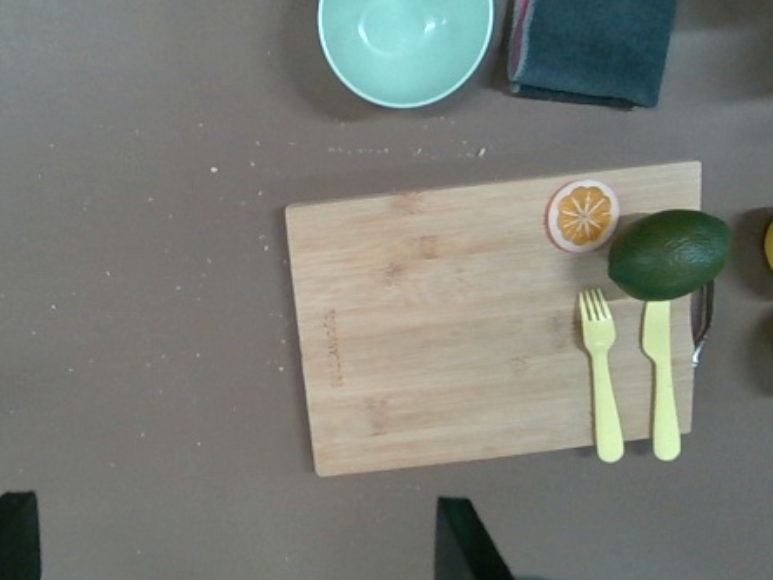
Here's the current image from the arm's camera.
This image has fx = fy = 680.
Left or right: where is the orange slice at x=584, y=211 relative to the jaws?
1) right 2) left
1) right
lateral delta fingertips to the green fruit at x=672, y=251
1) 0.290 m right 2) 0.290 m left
1) 0.290 m right
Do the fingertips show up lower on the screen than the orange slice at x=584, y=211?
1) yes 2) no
1) yes
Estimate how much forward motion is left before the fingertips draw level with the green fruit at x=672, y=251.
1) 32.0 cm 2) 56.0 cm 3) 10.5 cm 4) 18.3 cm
1) 32.0 cm
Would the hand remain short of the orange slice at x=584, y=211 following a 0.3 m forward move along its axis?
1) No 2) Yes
2) Yes
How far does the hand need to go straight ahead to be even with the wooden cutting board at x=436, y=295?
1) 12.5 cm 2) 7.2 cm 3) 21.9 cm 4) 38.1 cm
4) 38.1 cm
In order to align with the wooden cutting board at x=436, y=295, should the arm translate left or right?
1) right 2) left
1) right
